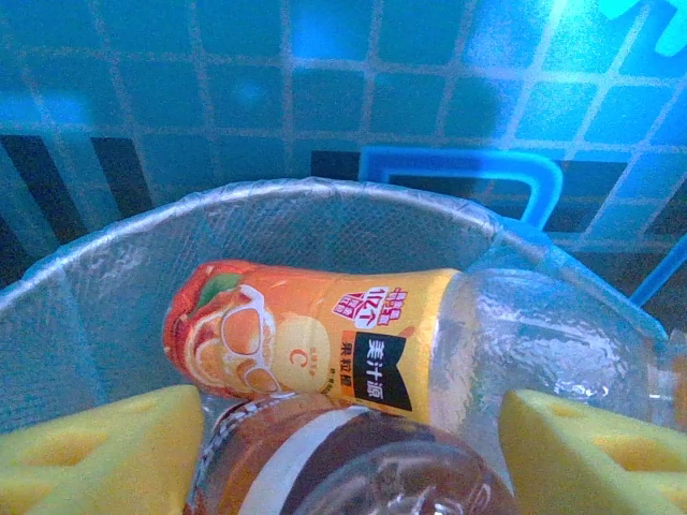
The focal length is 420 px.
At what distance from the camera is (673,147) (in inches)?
8.75

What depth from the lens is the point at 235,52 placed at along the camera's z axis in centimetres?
17.8

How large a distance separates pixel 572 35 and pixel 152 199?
0.221 meters

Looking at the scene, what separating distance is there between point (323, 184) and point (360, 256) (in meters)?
0.045

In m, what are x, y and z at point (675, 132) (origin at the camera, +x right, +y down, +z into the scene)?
(0.173, -0.065, 0.216)

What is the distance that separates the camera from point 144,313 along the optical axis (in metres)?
0.183

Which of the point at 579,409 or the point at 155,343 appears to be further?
the point at 155,343

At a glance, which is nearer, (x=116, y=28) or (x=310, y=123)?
(x=116, y=28)

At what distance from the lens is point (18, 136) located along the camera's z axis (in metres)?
0.200

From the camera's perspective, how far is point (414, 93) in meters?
0.195

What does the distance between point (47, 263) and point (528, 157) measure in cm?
22.9

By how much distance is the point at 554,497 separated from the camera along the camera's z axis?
2.76 inches

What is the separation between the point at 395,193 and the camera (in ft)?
0.665

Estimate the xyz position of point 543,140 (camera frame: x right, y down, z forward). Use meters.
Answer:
(0.104, -0.061, 0.215)

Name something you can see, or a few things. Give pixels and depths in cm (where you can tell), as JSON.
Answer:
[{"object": "bin", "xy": [108, 279], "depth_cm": 17.0}, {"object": "brown-labelled bottle", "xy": [354, 462]}, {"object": "orange-labelled bottle", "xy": [312, 343], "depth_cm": 15.0}]

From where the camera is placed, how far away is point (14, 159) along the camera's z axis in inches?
8.22

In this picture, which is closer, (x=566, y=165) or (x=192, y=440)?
(x=192, y=440)

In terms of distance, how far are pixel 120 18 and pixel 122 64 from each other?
0.019m
